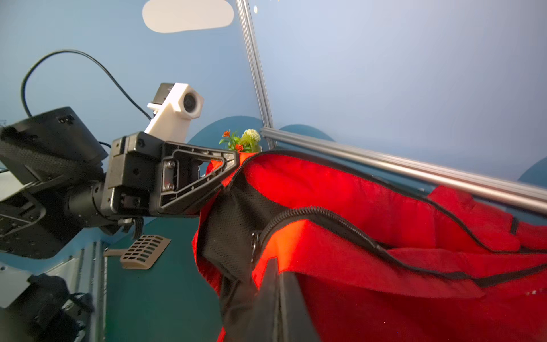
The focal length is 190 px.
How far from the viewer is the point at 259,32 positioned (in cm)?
75.0

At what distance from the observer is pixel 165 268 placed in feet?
1.547

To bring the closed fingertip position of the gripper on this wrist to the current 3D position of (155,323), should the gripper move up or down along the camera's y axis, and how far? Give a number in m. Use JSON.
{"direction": "down", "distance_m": 0.250}

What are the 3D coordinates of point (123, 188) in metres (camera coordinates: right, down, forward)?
(-0.144, 0.029, 0.182)

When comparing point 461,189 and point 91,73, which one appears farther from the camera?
point 91,73

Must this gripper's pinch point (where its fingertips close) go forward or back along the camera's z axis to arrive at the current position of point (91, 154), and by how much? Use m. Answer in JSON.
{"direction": "forward", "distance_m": 0.107}

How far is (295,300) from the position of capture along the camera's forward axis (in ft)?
0.218

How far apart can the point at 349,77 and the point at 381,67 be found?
0.089m

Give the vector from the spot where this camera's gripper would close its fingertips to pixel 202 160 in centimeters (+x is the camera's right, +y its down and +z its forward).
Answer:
(-7.6, -4.7, 11.1)

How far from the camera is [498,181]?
37.7 centimetres

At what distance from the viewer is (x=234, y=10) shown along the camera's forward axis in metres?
0.731

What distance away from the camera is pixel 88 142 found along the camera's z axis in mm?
199

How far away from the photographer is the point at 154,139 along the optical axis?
19.0cm

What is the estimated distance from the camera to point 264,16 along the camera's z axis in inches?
27.30

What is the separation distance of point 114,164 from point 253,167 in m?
0.135

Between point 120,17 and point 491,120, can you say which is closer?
point 491,120

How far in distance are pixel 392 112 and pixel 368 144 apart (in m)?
0.117

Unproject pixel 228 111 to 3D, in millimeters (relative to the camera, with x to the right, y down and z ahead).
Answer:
(-194, -177, 804)

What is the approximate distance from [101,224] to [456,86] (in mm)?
622

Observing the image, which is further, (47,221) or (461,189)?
(461,189)

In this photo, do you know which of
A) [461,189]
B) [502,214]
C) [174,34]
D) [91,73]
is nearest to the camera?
[502,214]

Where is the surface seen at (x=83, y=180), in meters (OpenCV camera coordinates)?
(-0.207, 0.025, 0.207)

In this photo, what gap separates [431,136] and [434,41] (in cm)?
19.4

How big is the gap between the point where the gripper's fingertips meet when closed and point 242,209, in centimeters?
10.5

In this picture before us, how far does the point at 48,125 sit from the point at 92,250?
59.4cm

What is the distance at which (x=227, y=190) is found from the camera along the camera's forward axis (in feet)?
0.638

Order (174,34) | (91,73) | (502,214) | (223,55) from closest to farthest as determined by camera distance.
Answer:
(502,214) < (91,73) < (174,34) < (223,55)
